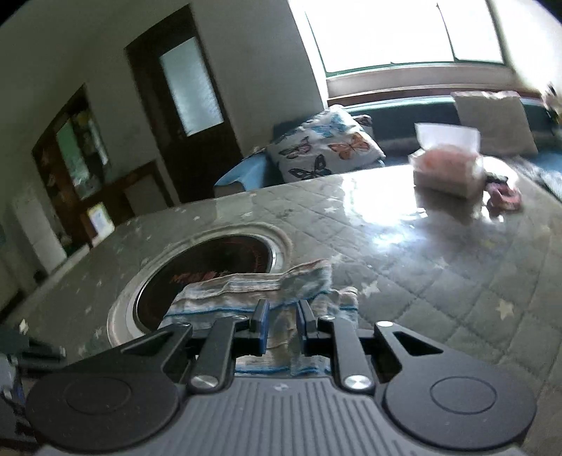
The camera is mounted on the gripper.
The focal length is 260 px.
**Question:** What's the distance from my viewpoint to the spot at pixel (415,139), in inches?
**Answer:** I'd estimate 59.9 in.

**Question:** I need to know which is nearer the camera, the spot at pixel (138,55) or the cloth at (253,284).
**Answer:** The nearer one is the cloth at (253,284).

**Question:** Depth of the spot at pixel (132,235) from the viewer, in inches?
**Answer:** Roughly 26.3 in.

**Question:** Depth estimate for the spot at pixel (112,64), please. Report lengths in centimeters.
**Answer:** It's roughly 191.0 cm from the lens.

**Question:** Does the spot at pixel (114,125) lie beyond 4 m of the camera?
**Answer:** no

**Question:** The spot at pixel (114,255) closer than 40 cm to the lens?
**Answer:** no

